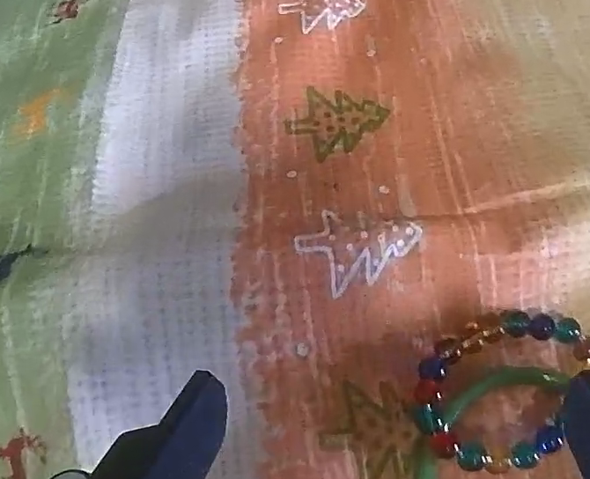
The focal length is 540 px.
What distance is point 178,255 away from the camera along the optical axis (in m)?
0.186

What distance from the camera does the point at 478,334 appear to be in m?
0.174

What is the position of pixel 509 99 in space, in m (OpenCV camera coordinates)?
(0.088, -0.059, 0.208)

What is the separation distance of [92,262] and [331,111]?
0.372 feet

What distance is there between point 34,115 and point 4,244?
6.7cm

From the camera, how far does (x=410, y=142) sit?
20.9cm

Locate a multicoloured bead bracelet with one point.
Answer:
[505,345]

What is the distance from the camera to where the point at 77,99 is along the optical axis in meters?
0.238

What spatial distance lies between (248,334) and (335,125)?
0.093m

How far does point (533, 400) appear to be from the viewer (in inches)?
6.41

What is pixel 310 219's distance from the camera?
0.193 meters

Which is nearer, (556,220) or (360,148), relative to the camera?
(556,220)

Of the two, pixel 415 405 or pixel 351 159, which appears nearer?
pixel 415 405

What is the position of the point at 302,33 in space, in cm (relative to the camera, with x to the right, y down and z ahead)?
(0.1, -9.6, 24.0)

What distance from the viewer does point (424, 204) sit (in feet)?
0.638

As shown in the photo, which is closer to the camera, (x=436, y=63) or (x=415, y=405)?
(x=415, y=405)

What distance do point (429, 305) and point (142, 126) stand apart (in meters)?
0.142

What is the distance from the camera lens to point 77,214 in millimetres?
211
